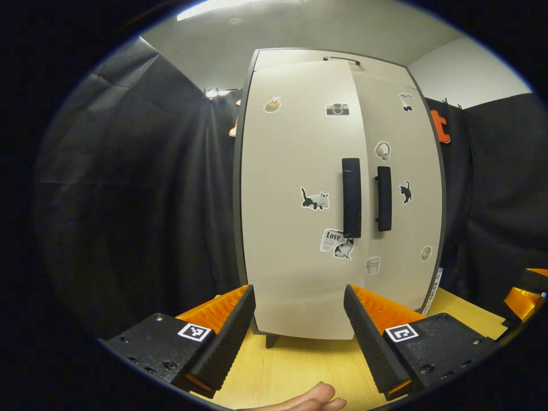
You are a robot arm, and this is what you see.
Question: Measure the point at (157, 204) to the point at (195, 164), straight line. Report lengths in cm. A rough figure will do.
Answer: approx. 24 centimeters

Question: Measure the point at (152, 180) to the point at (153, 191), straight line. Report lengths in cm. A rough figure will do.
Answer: approx. 4 centimeters

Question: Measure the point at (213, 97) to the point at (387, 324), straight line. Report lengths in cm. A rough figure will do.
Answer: approx. 101 centimeters

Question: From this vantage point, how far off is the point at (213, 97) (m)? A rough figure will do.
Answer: approx. 0.72 meters

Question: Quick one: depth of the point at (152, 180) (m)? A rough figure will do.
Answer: approx. 0.48 meters

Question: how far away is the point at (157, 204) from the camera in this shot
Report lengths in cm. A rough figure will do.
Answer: approx. 51 centimeters

